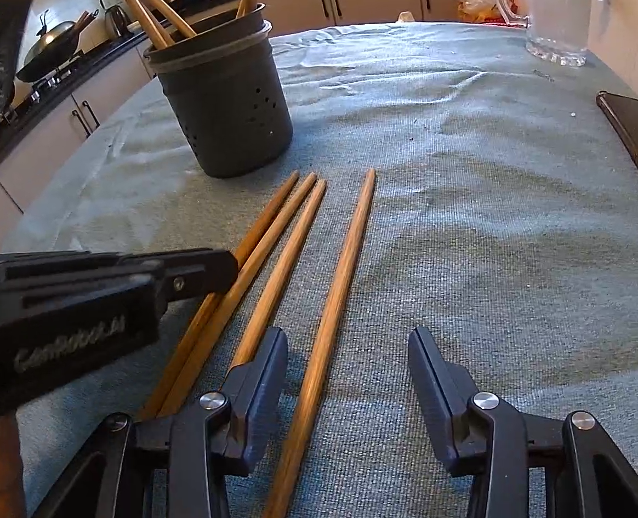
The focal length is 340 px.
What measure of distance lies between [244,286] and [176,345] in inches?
1.73

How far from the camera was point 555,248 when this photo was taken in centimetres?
13.2

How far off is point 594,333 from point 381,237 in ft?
0.361

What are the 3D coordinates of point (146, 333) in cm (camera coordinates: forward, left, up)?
(8.2, 4.7, -2.0)

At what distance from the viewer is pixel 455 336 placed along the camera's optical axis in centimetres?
12.1

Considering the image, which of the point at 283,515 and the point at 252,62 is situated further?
the point at 252,62

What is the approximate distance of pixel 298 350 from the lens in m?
0.133

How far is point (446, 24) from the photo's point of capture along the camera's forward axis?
36.5cm

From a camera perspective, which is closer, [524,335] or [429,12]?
[524,335]

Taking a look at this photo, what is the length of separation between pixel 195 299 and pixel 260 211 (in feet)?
0.208

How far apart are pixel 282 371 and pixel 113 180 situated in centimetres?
26.8

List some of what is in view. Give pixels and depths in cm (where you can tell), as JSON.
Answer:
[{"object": "glass pitcher", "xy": [556, 1]}, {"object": "table", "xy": [490, 176], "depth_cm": 16.9}]

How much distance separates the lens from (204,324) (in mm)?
148

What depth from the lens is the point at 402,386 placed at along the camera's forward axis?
0.376ft

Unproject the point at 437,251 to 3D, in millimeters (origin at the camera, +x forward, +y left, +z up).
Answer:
(147, -54, 3)

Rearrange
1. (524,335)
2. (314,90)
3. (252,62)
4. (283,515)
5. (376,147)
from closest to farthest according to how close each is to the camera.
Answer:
(283,515) < (524,335) < (252,62) < (376,147) < (314,90)

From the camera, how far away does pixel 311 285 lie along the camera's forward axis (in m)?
0.152

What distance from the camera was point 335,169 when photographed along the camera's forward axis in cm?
20.1
